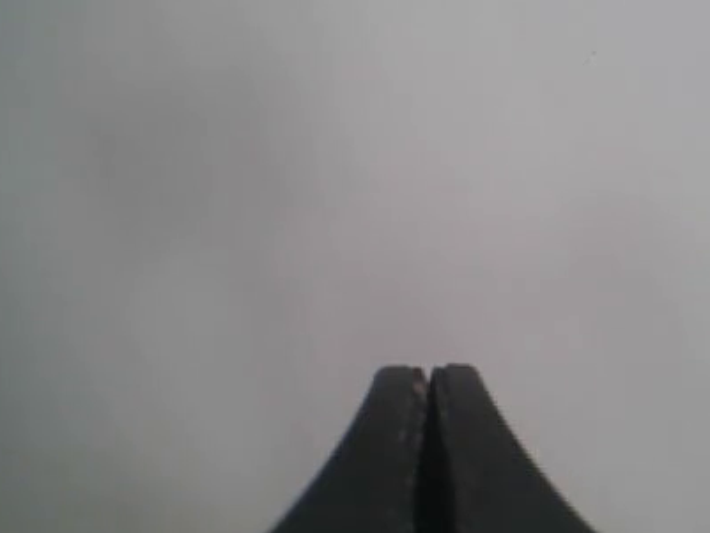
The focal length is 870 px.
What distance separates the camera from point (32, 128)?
39.20 inches

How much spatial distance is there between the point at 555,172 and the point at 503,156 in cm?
4.8

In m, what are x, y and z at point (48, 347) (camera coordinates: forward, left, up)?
(1.079, 0.358, -0.093)

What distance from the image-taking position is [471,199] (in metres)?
0.786

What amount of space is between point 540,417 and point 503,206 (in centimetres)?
20.1

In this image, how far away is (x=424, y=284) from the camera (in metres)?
0.834

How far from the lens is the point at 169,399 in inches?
40.18

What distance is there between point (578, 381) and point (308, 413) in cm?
29.7

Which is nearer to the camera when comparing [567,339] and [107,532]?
[567,339]

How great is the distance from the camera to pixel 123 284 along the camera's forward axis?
1.002 metres

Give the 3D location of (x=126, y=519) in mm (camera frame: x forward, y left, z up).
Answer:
(1104, 269, -298)

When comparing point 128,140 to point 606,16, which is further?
point 128,140

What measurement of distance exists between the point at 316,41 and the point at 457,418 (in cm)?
75.1

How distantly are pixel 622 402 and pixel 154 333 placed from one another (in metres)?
0.513

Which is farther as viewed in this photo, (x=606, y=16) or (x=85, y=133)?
(x=85, y=133)

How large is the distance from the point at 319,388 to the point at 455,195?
0.266 metres

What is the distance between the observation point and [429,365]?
853 millimetres

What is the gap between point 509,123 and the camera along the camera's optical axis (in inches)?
29.52

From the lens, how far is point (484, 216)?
785mm

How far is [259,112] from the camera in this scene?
0.862m

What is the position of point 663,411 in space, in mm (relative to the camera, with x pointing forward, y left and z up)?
(757, -268, -126)
